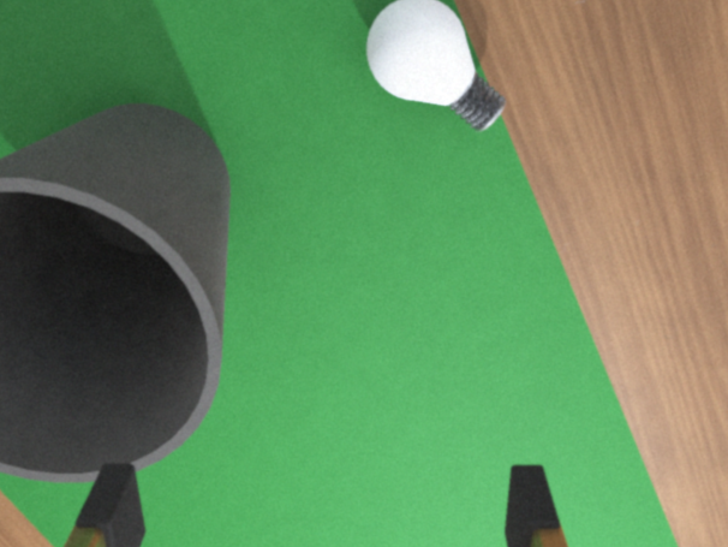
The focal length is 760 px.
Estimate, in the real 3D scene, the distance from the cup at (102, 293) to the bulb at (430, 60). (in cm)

12.7 cm.

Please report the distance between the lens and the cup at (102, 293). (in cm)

24.7 cm.

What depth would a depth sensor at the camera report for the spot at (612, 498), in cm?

33.3 cm.

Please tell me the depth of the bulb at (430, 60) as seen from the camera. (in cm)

21.6 cm.

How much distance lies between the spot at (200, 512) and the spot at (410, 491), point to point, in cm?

9.2 cm.

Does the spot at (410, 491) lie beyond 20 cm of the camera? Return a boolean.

True

